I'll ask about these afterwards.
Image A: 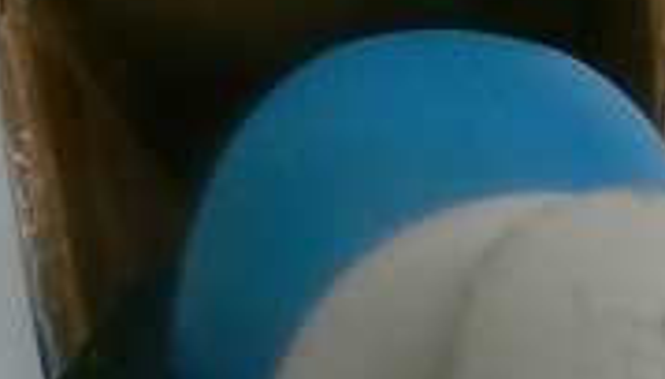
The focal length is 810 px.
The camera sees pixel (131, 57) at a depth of 187 mm.
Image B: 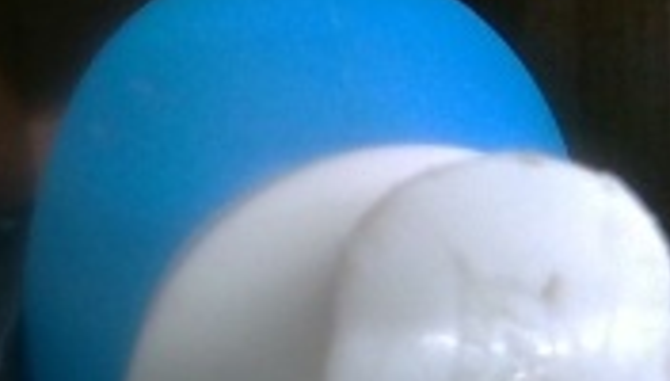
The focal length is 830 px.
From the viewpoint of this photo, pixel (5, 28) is 199 mm away.
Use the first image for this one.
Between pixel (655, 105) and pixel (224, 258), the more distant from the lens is pixel (655, 105).
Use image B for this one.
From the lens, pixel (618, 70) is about 88 mm away.
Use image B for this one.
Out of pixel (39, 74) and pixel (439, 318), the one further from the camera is pixel (39, 74).
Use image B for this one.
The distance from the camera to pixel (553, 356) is 59 mm.
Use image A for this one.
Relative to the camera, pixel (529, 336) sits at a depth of 56 mm.
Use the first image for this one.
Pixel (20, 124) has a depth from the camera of 117 mm.
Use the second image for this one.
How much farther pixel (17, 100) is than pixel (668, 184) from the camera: 119 mm.
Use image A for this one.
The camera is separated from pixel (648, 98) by 126 mm.
